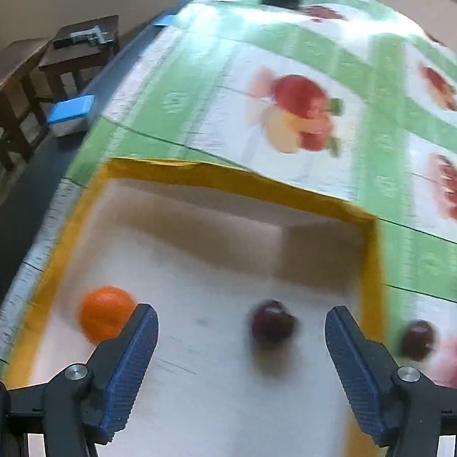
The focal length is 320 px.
If a divider is placed between the dark plum and the orange at (105, 313), on which side of it in the image does the dark plum end up, right or left?
right
Is the orange at (105, 313)'s center x pixel coordinate less than the dark plum's?
yes
